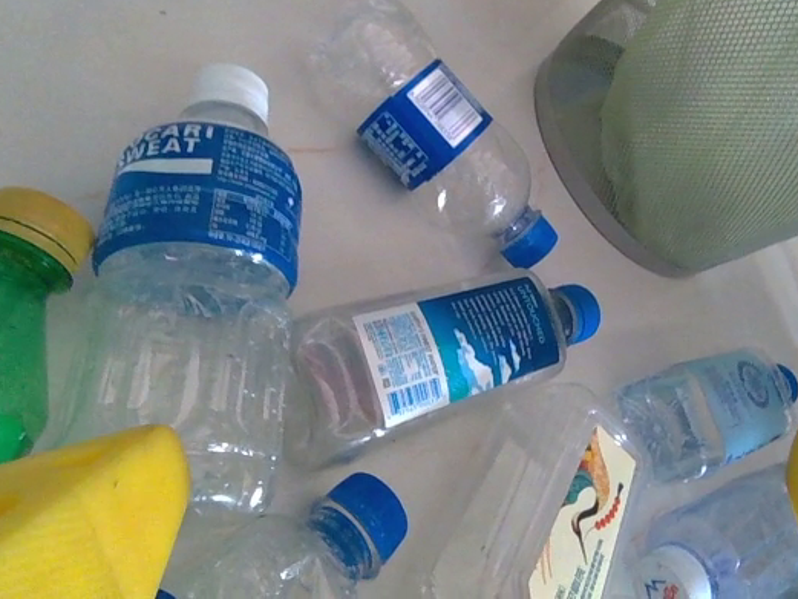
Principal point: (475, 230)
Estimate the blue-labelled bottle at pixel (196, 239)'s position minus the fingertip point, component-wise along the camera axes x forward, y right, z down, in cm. 8.5, -8.5, -3.2
